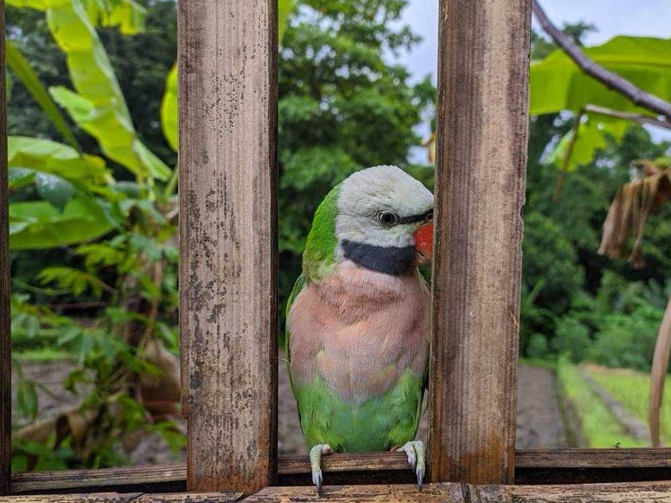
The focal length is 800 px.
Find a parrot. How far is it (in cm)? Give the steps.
Location: (364, 320)
Endpoints: (321, 493), (376, 167)
Size in the image = sqrt((376 - 321)^2 + (493 - 167)^2) = 331 px
True size: about 19.0 cm
Depth = focal length * true size / size in the image = 800 * 19.0 / 331 = 45.9 cm
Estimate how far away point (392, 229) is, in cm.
45.9
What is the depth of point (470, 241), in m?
0.323
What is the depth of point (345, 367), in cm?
45.0
